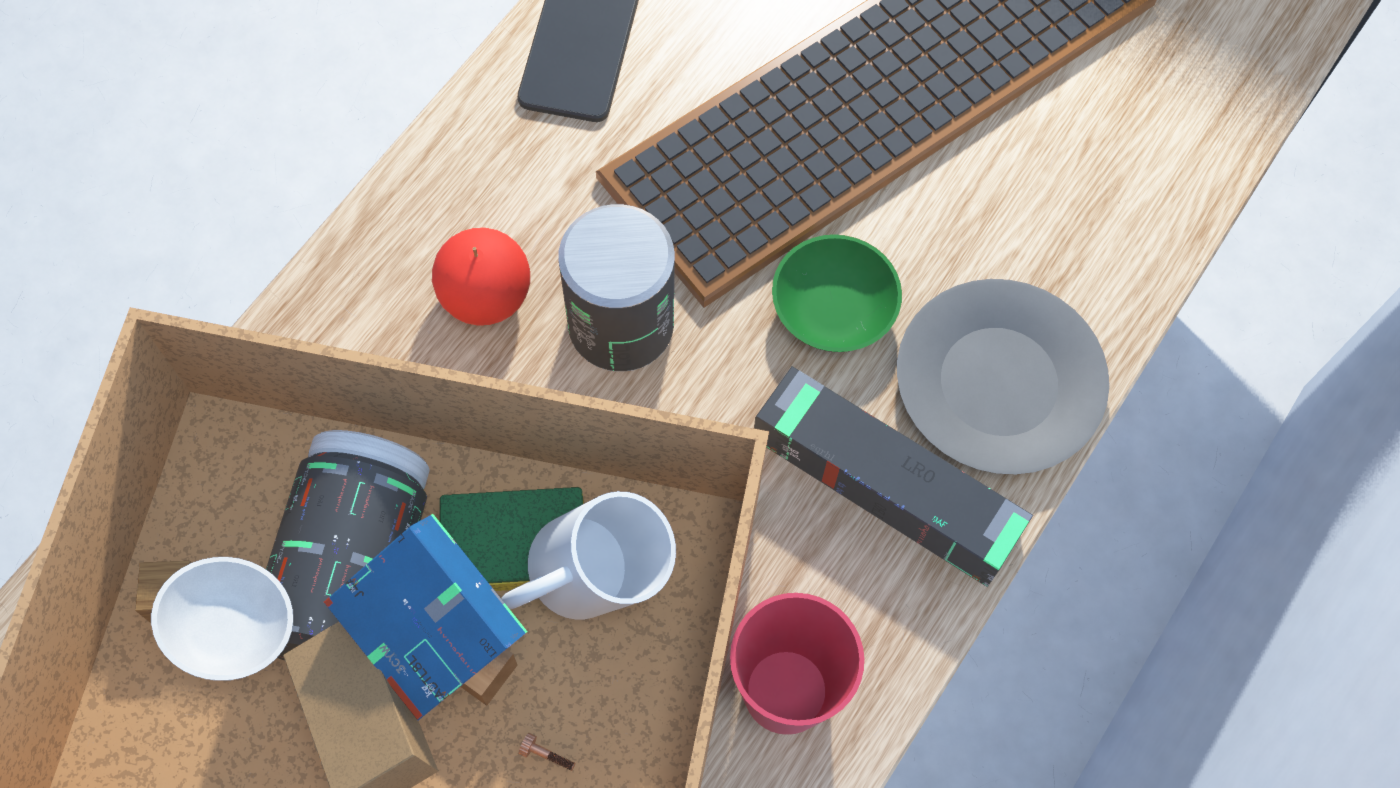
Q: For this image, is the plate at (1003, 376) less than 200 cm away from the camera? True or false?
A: true
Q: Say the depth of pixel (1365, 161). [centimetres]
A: 212.4 cm
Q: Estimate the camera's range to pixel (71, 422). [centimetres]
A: 194.7 cm
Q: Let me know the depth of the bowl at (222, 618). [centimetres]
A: 92.8 cm
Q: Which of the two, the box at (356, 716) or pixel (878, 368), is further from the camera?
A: pixel (878, 368)
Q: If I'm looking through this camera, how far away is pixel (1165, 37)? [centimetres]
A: 120.1 cm
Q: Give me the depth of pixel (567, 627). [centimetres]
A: 101.5 cm
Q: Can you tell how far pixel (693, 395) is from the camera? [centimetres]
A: 108.1 cm
